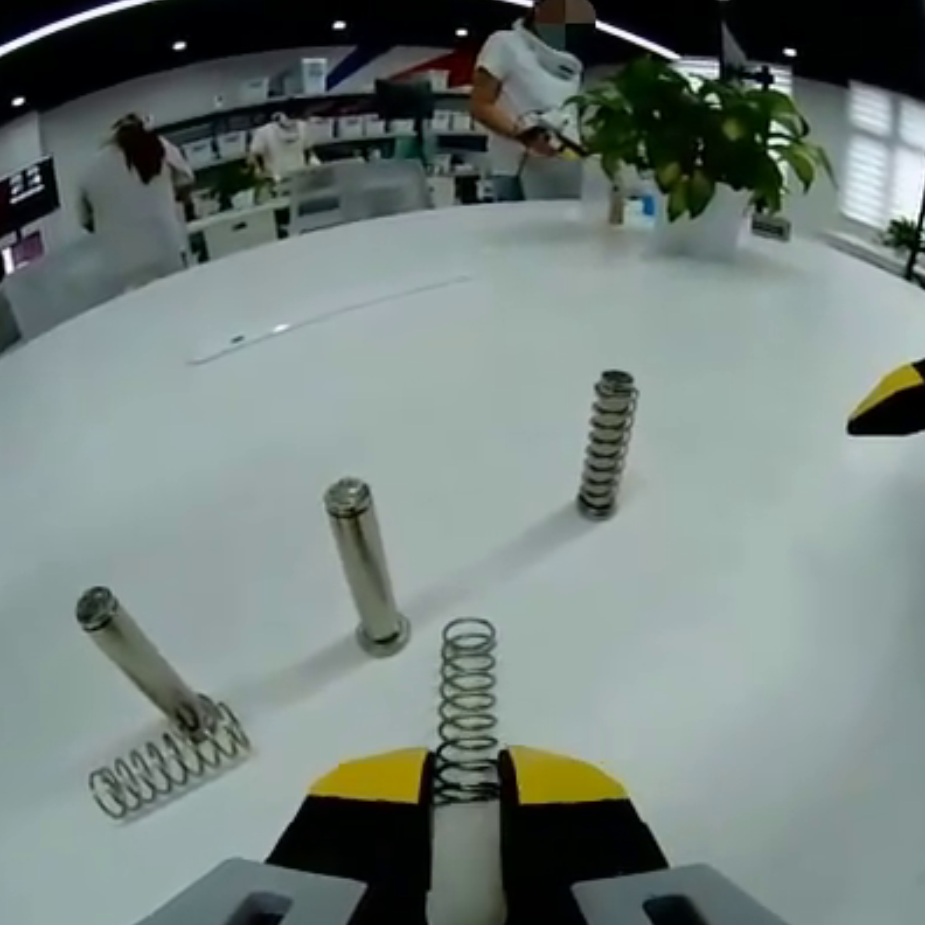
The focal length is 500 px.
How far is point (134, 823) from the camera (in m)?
0.099
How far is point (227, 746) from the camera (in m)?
0.121
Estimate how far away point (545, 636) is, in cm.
15.3
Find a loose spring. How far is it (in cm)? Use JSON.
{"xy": [171, 757], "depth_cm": 11.7}
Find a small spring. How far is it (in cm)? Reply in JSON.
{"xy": [468, 697], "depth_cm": 13.7}
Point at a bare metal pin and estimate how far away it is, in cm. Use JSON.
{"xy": [363, 561], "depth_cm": 12.4}
